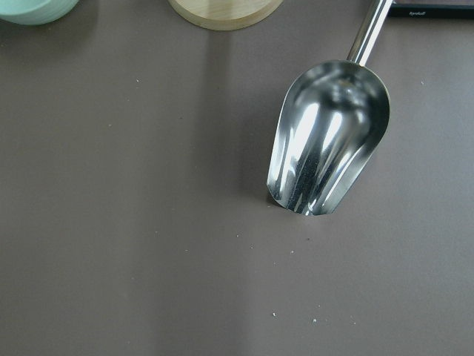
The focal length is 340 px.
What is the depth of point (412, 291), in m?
0.331
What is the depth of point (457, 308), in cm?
32.7
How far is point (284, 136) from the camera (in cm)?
32.7
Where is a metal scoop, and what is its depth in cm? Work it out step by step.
Location: (329, 144)
Edge pixels: (296, 78), (384, 132)
Apparent size = sqrt((384 - 296)**2 + (132 - 78)**2) = 103 px
Physical size ~ 9.4 cm
Distance = focal length * physical size / apparent size = 340 * 9.4 / 103 = 31.0 cm
